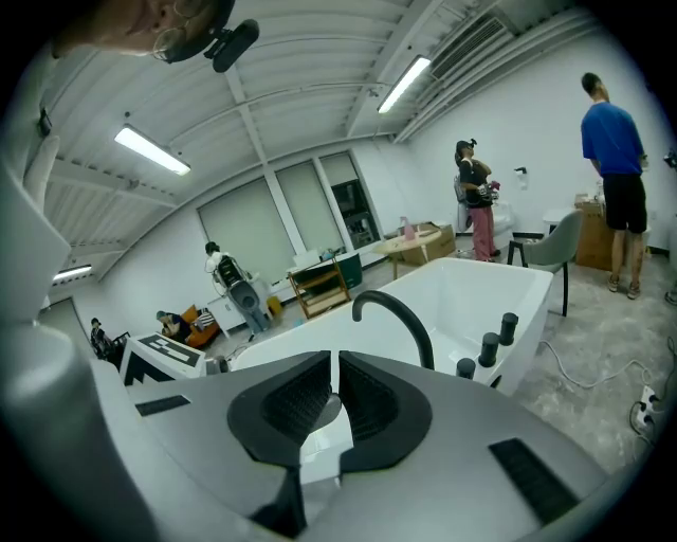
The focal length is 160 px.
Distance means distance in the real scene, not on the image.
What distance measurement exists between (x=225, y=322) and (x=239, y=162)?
283.7cm

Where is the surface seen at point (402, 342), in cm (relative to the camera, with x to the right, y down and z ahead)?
(41.9, 45.4, 93.7)

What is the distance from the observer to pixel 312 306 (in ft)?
7.20

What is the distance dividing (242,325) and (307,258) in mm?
1918

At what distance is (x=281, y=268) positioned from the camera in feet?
9.75

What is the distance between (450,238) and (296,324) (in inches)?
109.05

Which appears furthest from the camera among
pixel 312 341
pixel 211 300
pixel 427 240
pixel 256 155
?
pixel 211 300

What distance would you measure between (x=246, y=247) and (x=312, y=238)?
1.26 m

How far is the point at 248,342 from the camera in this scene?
2.09 m

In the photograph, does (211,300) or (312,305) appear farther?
(211,300)

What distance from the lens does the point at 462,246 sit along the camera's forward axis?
2358 mm

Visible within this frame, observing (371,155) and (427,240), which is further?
(371,155)

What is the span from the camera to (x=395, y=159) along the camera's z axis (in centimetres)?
299.2

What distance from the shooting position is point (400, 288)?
0.95m

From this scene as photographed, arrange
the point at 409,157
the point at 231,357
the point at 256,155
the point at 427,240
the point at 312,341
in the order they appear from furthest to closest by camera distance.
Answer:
the point at 409,157, the point at 256,155, the point at 231,357, the point at 427,240, the point at 312,341

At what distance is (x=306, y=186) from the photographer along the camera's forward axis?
9.294 feet

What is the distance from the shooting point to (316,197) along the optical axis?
2.91m

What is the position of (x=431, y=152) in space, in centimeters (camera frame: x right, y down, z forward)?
(193.4, -244.6, 257.5)

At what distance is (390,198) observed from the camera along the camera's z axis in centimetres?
308.9

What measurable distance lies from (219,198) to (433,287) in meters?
3.60

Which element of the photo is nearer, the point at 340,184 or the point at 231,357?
the point at 231,357

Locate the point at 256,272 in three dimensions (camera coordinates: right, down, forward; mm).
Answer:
(-1537, 17, 2871)

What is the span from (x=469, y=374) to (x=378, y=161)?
12.281 ft
